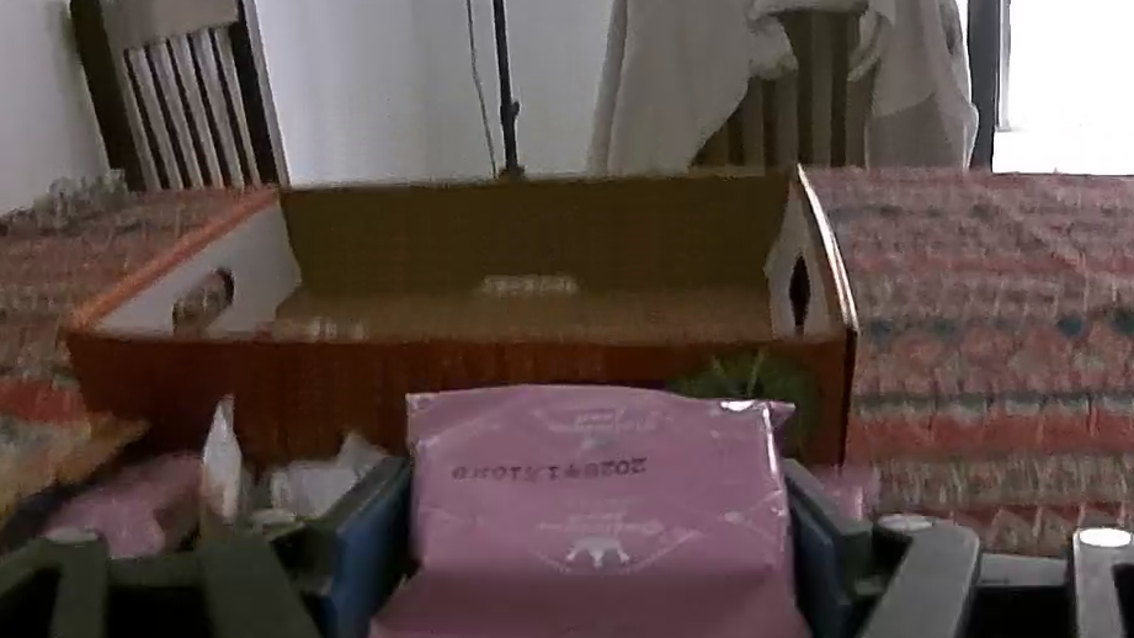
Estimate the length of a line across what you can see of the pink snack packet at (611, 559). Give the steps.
True size ≈ 4.9 cm
Edge pixels: (412, 549), (794, 570)
Size in the image = √((794 - 412)² + (570 - 549)²) = 383 px
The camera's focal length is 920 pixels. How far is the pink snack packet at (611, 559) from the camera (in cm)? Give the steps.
Depth = focal length × true size / size in the image = 920 × 4.9 / 383 = 11.8 cm
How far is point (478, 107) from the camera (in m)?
2.09
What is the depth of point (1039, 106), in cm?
340.5
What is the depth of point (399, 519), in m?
0.12
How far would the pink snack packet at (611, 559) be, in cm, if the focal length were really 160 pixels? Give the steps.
Depth = focal length × true size / size in the image = 160 × 4.9 / 383 = 2.0 cm
